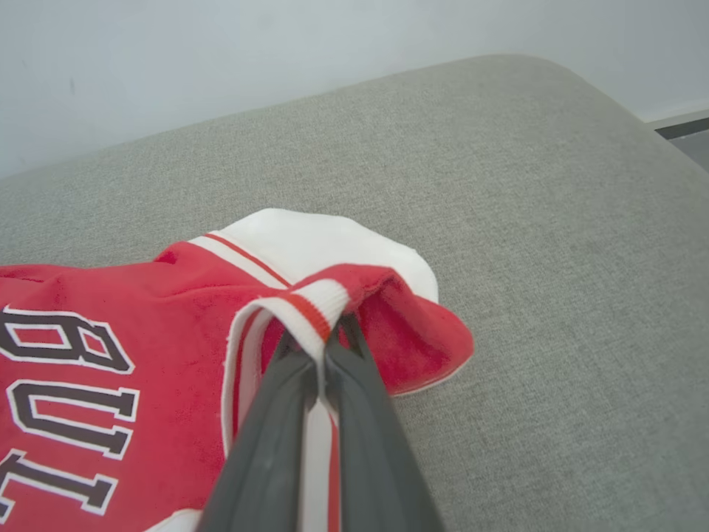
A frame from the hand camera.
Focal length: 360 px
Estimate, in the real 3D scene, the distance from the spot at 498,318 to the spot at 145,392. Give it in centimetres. 17.2 centimetres.
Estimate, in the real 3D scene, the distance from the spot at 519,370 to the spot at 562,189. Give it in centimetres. 13.2 centimetres.
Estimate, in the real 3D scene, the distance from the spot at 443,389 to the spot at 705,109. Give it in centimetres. 89.5 centimetres.
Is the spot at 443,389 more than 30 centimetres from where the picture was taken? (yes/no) No.
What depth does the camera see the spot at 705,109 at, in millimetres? 705 millimetres.
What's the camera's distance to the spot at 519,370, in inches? 6.6 inches.
